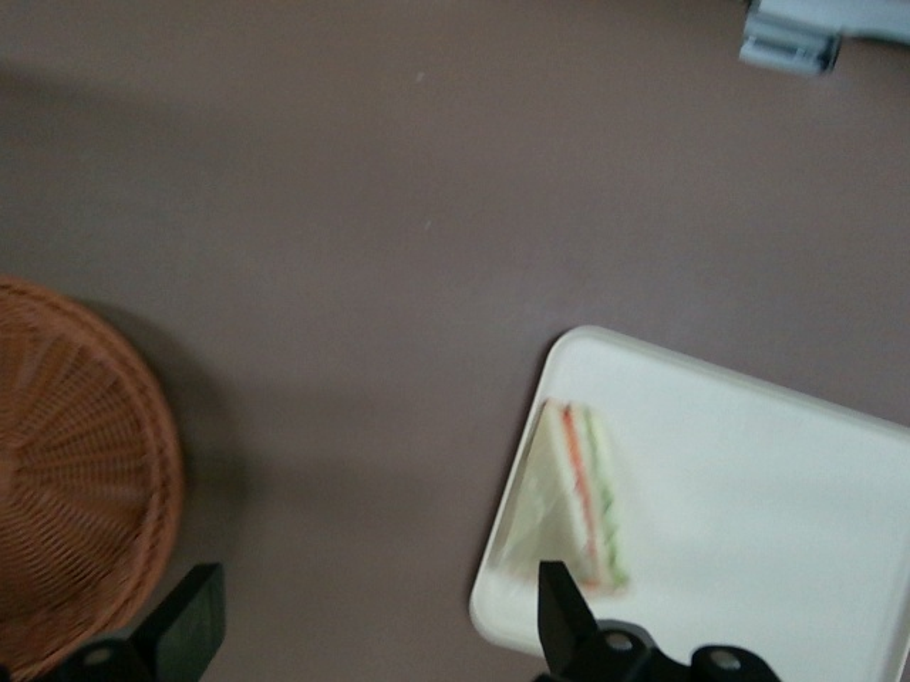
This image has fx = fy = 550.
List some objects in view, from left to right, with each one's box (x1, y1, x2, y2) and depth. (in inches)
1. brown wicker basket: [0, 277, 183, 681], 16.1 in
2. white tray: [471, 327, 910, 682], 18.5 in
3. sandwich: [496, 399, 628, 592], 17.9 in

